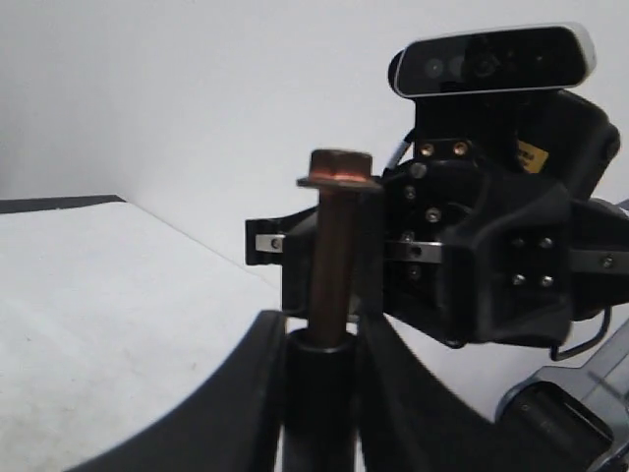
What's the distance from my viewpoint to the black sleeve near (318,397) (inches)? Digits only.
4.1
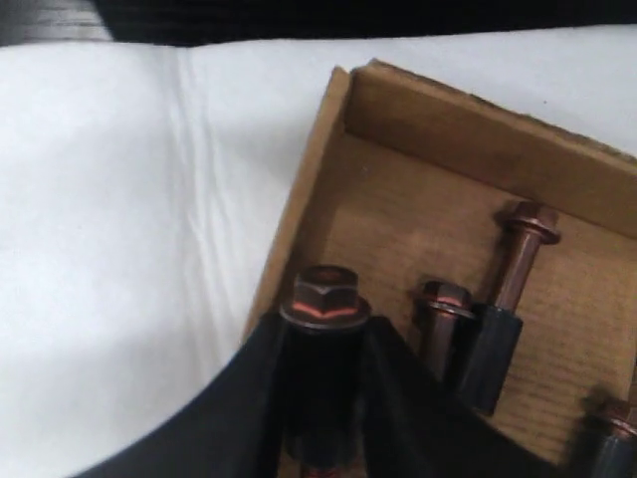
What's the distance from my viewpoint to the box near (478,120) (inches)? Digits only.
6.1
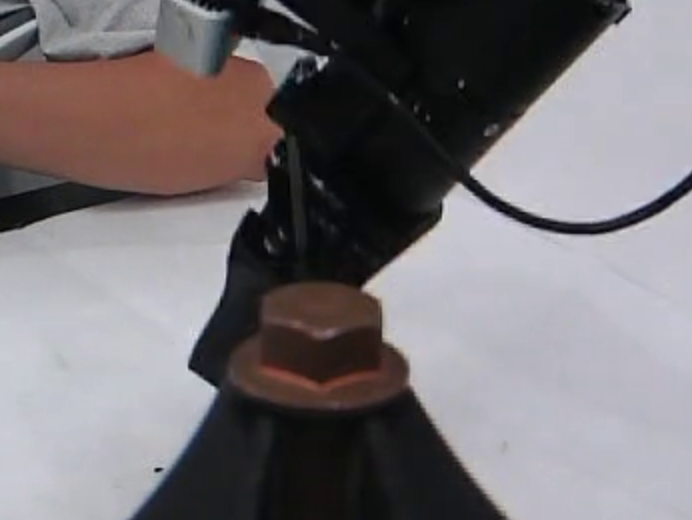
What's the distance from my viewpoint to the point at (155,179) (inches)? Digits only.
27.5
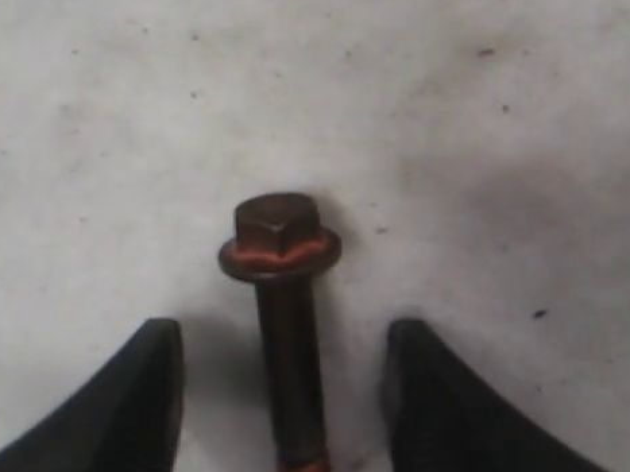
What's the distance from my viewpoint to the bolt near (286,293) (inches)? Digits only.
4.3
